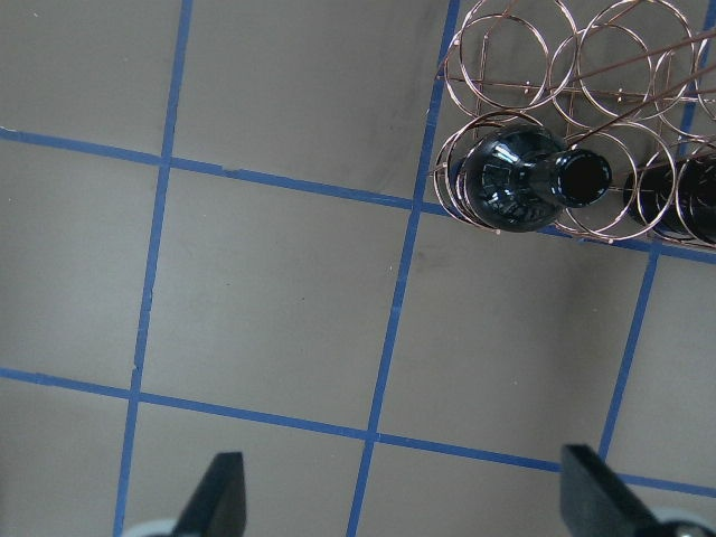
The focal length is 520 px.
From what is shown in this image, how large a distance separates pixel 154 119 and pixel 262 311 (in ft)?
0.688

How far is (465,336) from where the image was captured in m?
0.516

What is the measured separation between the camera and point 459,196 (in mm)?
404

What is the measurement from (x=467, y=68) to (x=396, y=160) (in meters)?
0.106

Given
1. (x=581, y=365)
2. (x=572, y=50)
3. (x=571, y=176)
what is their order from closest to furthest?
(x=571, y=176) → (x=572, y=50) → (x=581, y=365)

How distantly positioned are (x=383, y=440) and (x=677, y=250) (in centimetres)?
34.7

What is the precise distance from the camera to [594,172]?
24.5 centimetres

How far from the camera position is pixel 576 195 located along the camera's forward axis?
0.247 metres

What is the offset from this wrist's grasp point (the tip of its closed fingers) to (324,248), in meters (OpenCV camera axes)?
(-0.049, -0.076, 0.345)

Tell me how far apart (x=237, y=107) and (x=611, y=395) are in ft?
1.527

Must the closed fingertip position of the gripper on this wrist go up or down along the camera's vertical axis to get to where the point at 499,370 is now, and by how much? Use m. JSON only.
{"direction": "down", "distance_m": 0.046}

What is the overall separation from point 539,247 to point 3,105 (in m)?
0.531

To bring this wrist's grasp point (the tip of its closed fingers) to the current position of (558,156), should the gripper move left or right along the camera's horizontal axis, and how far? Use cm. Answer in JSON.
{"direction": "right", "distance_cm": 8.6}

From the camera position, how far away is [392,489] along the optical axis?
539 millimetres

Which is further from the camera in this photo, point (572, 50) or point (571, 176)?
point (572, 50)

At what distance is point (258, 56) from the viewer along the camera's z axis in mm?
481

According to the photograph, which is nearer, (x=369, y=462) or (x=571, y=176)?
(x=571, y=176)

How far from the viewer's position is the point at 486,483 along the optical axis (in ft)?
1.762

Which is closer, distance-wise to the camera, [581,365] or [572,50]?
[572,50]

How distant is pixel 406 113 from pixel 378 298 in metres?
0.179

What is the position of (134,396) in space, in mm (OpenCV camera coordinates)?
(-234, 134, 526)

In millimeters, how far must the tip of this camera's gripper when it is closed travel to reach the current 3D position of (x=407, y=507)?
430

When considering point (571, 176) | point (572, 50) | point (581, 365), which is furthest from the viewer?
point (581, 365)

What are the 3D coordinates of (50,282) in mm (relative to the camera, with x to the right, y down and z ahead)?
(-311, 17, 510)

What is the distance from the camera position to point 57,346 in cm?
51.9

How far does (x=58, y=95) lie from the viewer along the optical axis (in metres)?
0.486

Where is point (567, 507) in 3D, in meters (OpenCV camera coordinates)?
(0.056, 0.066, 0.141)
